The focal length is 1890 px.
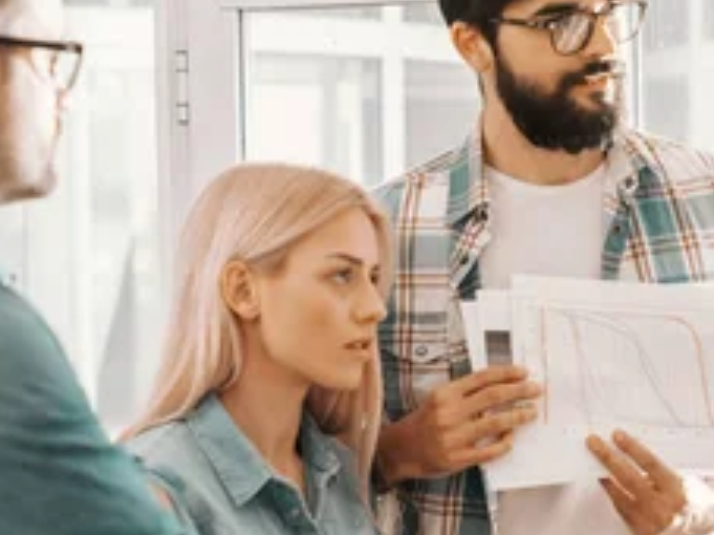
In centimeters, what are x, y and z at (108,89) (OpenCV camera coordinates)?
(-39, -28, 305)

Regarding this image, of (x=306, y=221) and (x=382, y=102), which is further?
(x=382, y=102)

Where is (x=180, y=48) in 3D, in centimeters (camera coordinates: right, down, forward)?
(-27, -33, 295)

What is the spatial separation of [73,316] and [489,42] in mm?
1085

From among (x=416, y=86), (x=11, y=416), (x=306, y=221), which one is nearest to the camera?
(x=11, y=416)

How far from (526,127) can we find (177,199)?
889 millimetres

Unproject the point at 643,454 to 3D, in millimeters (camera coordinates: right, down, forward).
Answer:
(308, 201, 2015)

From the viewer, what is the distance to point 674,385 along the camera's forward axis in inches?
81.1

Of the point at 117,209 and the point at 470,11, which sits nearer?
the point at 470,11

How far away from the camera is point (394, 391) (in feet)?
7.12

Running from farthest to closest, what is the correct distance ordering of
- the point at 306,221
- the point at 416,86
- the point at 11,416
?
the point at 416,86 → the point at 306,221 → the point at 11,416

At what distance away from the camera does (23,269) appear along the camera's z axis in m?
3.06

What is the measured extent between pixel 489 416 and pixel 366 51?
100 cm

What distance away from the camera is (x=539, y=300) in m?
2.06

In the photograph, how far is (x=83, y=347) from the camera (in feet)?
10.0

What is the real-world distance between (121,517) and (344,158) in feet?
5.11

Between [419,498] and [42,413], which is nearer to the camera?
[42,413]

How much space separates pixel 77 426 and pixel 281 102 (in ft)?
5.22

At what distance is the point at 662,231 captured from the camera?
2.19 m

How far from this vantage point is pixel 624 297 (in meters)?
2.07

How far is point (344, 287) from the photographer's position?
197cm

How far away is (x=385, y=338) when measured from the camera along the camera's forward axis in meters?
2.18

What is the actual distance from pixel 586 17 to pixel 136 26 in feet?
3.44
